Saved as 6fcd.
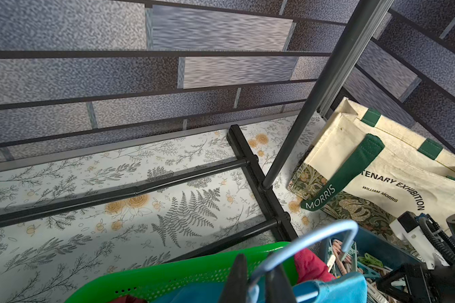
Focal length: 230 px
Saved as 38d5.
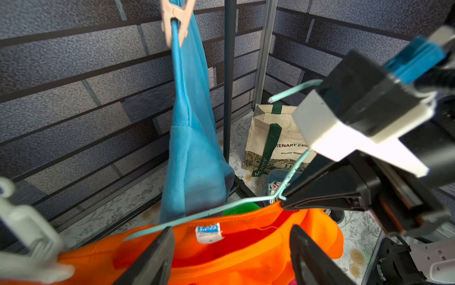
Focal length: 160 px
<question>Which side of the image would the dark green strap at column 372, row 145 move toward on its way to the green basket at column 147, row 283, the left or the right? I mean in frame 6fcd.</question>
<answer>left</answer>
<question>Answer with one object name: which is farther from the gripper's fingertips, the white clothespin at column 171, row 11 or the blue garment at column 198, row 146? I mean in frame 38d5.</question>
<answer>the white clothespin</answer>
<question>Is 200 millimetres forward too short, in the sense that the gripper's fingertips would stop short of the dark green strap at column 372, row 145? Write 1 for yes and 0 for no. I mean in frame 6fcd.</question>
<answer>1</answer>
